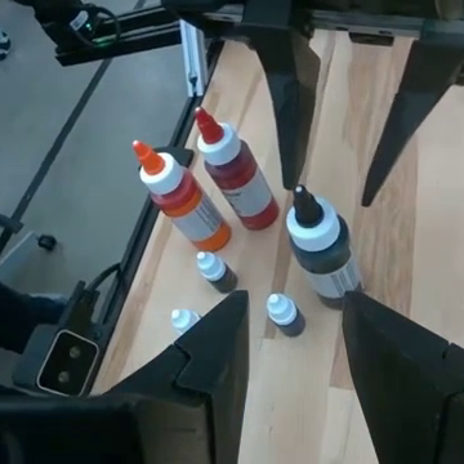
Q: Approach-axis distance from fingertips to the orange bottle located at (181, 200), please. A rough figure will do.
A: I'd say 19 centimetres.
Q: From the wrist camera, does the orange bottle located at (181, 200) show up left or right of the gripper?
A: Left for the orange bottle located at (181, 200).
Q: How far is the red bottle located at (236, 174) in front of your fingers, counting only the direction they point? A rough figure will do.
A: Still 20 centimetres.
Q: Which side would I find the red bottle located at (236, 174) on relative to my fingers, left or right?
A: left
